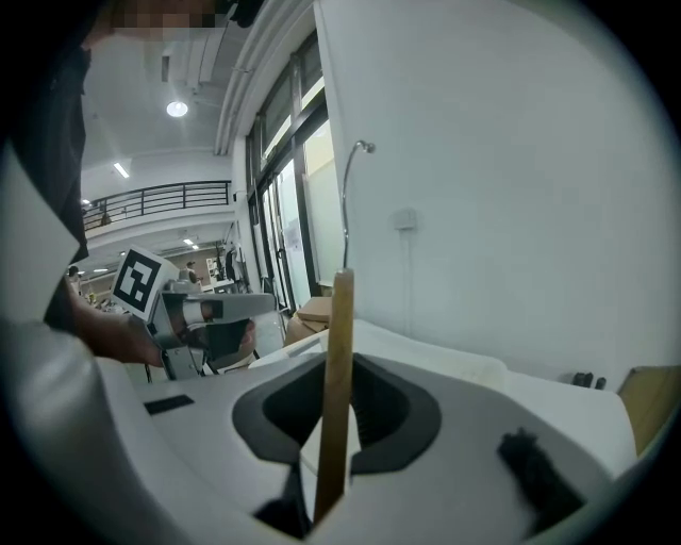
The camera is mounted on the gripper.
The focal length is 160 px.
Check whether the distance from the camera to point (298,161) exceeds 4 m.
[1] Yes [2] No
2
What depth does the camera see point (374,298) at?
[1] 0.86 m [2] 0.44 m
1
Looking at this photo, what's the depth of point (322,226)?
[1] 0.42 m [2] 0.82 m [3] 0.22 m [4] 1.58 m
4
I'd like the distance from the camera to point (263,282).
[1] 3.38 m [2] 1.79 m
1
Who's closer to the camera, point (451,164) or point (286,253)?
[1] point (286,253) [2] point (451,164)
2
